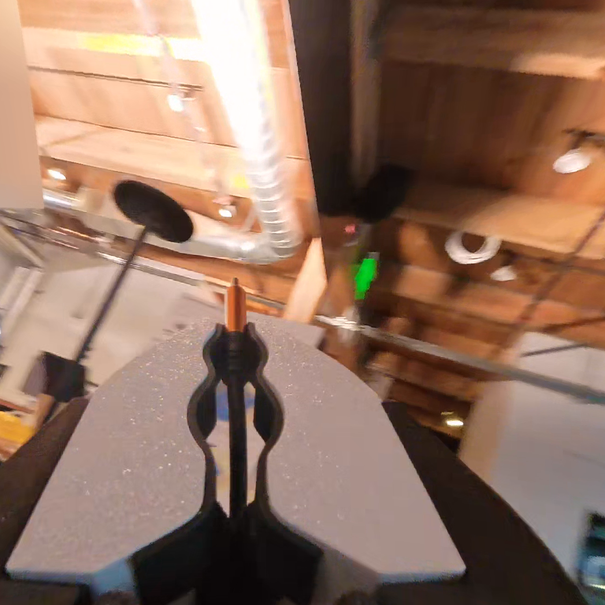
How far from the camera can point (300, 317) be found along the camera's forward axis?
321.0cm

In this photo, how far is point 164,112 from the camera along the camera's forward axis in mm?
3922

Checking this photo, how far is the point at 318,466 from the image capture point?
0.079 m

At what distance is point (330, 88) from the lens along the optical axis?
2.210 meters

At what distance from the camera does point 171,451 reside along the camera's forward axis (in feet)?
0.254

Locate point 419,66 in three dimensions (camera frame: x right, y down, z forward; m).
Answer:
(0.603, -1.290, 2.907)

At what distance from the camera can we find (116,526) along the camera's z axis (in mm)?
63

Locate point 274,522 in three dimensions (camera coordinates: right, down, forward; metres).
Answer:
(-0.005, 0.034, 0.068)

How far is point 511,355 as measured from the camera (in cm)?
524.2

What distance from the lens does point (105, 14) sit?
9.610ft

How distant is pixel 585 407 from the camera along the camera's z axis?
4.709 metres

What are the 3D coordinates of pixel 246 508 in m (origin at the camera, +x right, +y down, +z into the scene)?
(-0.015, 0.051, 0.108)
